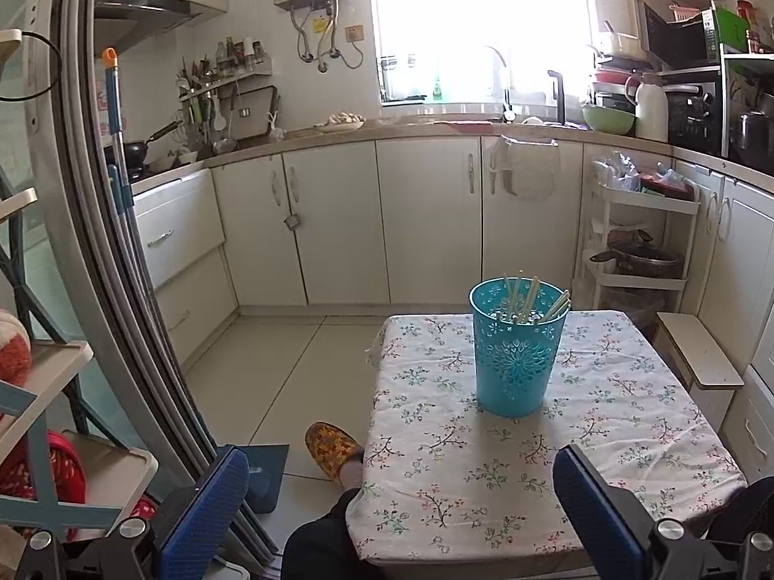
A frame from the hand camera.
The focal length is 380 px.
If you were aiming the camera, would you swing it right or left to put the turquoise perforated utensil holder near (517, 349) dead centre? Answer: right
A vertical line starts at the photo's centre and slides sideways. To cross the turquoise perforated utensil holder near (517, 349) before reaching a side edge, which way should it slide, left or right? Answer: right
